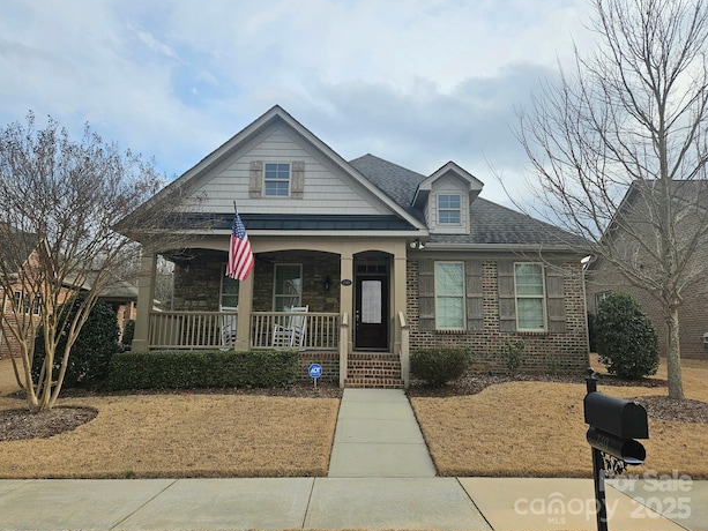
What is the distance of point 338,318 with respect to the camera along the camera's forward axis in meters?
10.9

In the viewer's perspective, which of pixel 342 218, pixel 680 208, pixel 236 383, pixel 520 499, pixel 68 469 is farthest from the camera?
pixel 342 218

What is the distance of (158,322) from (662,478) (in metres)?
9.94

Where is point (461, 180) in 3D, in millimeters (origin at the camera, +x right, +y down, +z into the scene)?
(3031, -2403, 12443)

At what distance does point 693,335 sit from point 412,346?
35.0 ft

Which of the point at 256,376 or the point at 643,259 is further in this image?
the point at 643,259

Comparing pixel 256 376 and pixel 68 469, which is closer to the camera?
pixel 68 469

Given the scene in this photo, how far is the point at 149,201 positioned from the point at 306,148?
16.5 feet

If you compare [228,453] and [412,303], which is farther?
[412,303]

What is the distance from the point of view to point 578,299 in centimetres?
1181

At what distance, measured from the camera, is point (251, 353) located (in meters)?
9.39

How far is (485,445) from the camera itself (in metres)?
5.73

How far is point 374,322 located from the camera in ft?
41.9

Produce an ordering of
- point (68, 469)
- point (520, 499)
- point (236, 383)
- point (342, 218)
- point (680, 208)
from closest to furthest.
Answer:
point (520, 499)
point (68, 469)
point (680, 208)
point (236, 383)
point (342, 218)

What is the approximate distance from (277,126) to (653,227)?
362 inches

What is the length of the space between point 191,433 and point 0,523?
261cm

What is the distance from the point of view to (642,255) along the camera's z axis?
11977mm

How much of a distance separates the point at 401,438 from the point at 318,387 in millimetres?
3612

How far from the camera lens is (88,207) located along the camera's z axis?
23.6 ft

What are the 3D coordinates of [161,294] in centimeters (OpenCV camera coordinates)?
(-1592, 242, 3609)

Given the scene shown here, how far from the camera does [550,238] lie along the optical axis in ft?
38.6

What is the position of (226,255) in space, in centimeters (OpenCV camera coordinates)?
(-368, -29, 1267)

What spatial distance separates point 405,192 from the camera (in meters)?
14.6
